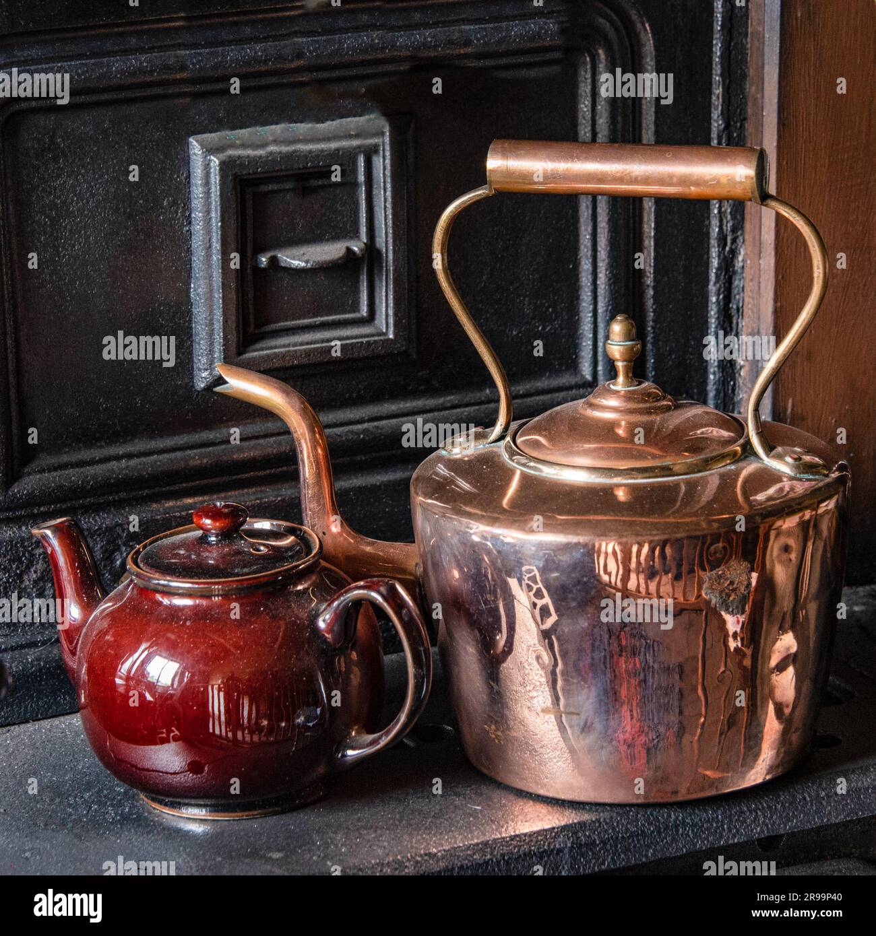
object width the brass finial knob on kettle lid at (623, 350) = 1.6 centimetres
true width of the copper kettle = 29.7 centimetres
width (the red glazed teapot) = 16.4 centimetres
